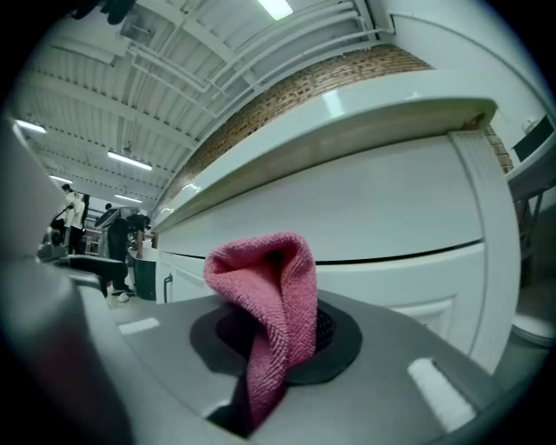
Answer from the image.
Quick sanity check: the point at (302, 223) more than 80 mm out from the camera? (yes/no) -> Yes
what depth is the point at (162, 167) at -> Around 2648 mm.
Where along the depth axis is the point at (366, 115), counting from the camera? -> Roughly 66 mm.
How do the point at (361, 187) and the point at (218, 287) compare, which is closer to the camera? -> The point at (218, 287), I think.
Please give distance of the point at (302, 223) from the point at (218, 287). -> Around 85 mm.
